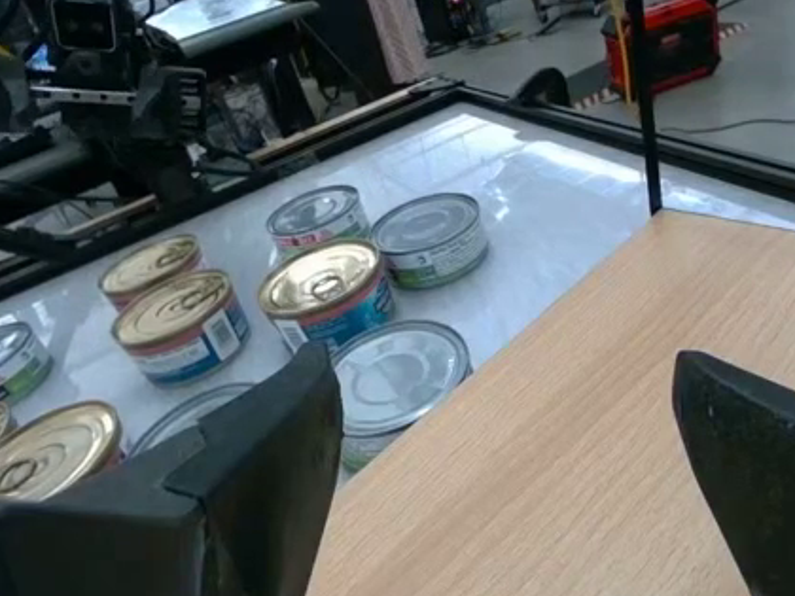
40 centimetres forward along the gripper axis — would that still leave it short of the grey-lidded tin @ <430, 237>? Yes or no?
No
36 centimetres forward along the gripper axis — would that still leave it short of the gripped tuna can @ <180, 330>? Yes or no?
No
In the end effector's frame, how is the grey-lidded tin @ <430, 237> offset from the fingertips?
Left: 2.9 centimetres, then down: 7.5 centimetres, then forward: 31.5 centimetres
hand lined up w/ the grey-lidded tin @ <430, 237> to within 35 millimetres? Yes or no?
No
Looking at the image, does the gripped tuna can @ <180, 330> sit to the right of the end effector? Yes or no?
No
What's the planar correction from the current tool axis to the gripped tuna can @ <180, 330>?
Left: 19.0 centimetres, then down: 12.2 centimetres
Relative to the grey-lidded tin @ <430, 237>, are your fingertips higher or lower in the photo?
Lower
